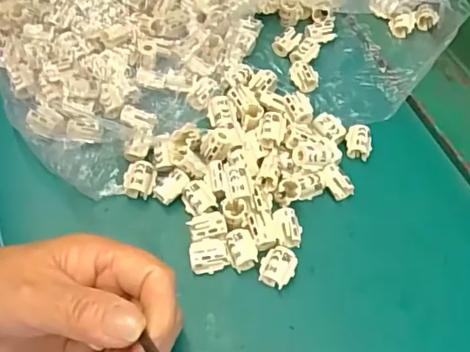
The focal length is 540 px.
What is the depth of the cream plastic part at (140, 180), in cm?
34.7
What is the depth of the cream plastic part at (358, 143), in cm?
37.5
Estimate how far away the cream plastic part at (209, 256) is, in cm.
32.2
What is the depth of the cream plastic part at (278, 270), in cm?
32.3
